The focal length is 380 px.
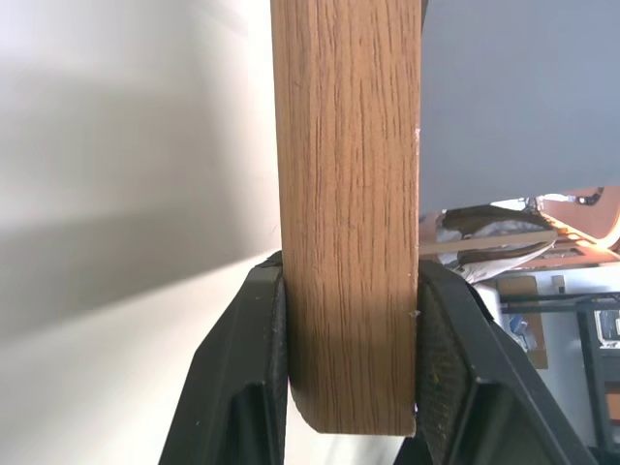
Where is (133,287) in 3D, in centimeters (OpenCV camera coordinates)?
(-7.1, 2.1, 15.3)

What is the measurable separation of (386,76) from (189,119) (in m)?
0.14

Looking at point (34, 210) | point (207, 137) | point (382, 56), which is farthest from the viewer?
point (207, 137)

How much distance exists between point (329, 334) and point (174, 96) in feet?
0.51

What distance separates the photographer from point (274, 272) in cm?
8.4

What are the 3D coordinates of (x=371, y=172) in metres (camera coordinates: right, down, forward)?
(0.012, -0.012, 0.074)

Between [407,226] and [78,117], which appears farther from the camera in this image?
[78,117]

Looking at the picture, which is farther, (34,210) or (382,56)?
(34,210)

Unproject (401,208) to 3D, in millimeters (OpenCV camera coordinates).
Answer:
(18, -5, 74)

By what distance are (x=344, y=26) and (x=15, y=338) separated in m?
0.13

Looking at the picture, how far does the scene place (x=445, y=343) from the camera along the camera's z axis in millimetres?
64

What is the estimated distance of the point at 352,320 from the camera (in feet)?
0.25

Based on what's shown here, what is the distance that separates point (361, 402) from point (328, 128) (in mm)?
55

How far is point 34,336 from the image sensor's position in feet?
0.39

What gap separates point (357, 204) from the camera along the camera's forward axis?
74 mm

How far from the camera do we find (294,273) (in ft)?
0.26

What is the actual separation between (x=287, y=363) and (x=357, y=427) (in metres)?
0.02

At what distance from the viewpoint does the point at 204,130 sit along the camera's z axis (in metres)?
0.20

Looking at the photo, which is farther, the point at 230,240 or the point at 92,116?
the point at 230,240

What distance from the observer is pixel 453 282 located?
0.249 feet

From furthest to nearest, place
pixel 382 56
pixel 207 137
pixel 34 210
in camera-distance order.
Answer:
pixel 207 137 → pixel 34 210 → pixel 382 56

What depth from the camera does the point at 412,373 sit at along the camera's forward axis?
0.08m
